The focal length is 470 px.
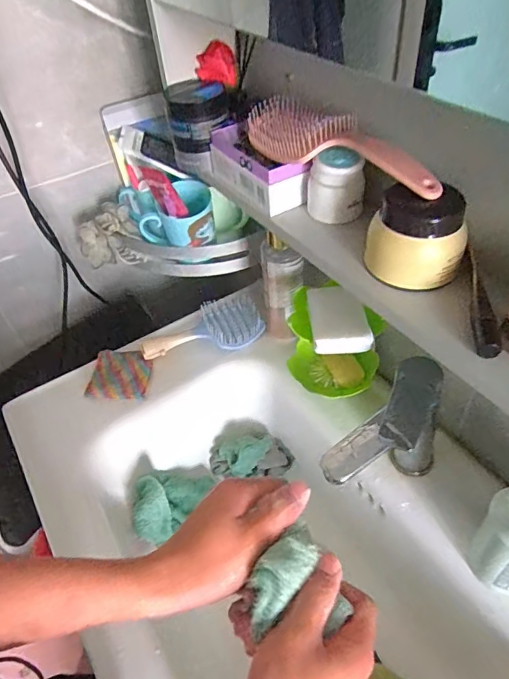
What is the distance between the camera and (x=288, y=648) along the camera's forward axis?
0.973 ft

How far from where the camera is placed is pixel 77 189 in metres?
0.74

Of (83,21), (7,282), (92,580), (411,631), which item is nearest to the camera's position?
(92,580)

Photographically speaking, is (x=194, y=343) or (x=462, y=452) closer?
(x=462, y=452)

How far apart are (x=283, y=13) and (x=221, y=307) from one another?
460 millimetres

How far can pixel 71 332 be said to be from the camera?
871 millimetres

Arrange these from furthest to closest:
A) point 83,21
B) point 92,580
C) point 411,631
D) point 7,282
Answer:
point 7,282
point 83,21
point 411,631
point 92,580

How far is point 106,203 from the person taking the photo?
72.9cm

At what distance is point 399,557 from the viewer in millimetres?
557

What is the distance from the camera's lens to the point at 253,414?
73.0 centimetres

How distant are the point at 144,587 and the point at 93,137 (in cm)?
63.3

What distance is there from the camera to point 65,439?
64.2cm

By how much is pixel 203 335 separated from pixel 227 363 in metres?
0.06

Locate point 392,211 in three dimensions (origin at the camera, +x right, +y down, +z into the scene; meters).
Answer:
(0.115, -0.107, 0.396)

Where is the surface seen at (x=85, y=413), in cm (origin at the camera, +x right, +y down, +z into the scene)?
(-23.6, 10.3, 66.3)

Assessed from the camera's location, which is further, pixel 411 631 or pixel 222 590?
pixel 411 631

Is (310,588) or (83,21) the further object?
(83,21)

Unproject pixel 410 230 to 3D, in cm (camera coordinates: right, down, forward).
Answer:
(12.6, -8.8, 38.3)

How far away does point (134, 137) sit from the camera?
668 millimetres

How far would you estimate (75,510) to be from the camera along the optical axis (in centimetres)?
61.1

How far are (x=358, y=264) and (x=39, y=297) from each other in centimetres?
59.5

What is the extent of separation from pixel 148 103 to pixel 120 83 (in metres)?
0.05

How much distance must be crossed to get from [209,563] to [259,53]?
51.5 centimetres
